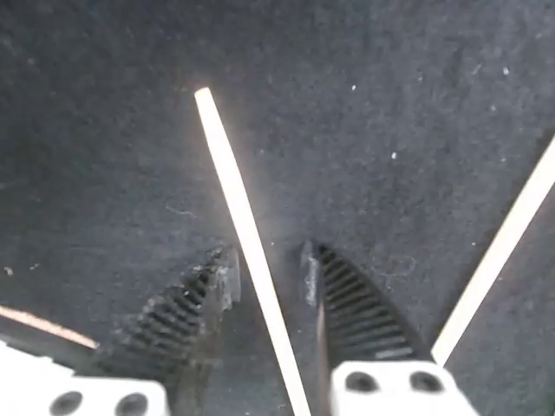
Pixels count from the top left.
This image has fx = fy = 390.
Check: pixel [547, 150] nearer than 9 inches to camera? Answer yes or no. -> Yes
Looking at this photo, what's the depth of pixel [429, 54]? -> 4.2 inches
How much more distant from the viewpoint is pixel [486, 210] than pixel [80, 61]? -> 0.8 inches
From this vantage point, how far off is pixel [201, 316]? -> 3.9 inches
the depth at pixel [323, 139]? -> 4.5 inches
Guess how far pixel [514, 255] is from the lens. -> 5.2 inches
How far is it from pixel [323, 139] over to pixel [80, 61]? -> 2.7 inches
